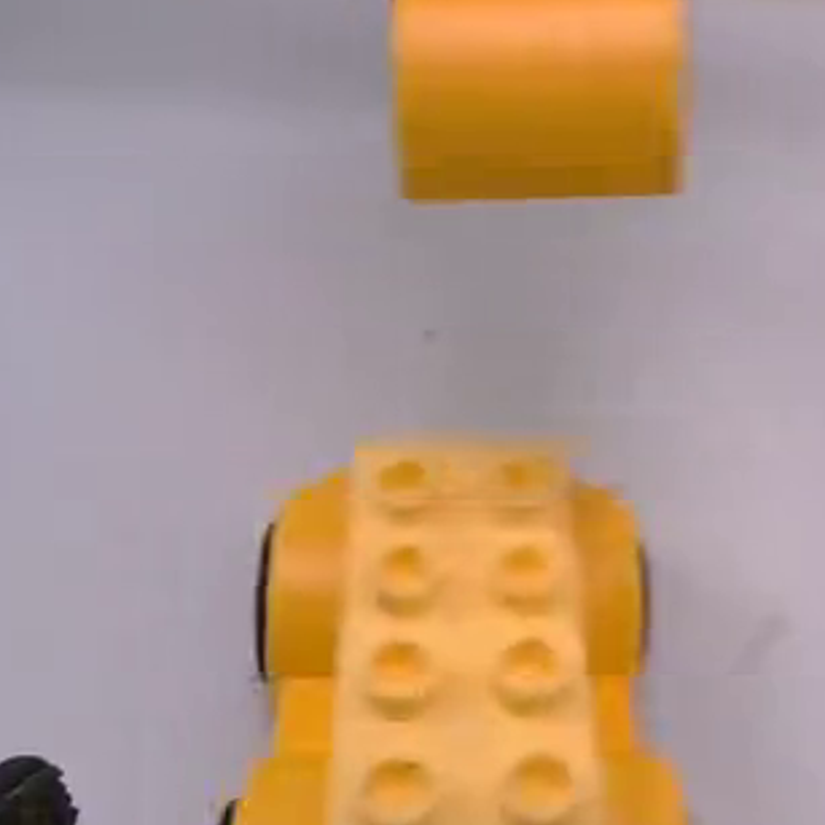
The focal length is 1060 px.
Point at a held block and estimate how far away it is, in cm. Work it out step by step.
Position in the image: (538, 52)
Edges: (392, 19), (685, 12)
Size in the image = √((685 - 392)² + (19 - 12)²) = 293 px
Real size ≈ 3.3 cm
Distance = focal length × real size / size in the image = 1060 × 3.3 / 293 = 11.9 cm
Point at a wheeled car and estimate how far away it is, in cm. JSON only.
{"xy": [471, 683], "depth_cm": 13.1}
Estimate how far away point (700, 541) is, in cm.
20.6
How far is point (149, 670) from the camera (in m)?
0.17
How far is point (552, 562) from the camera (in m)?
0.14
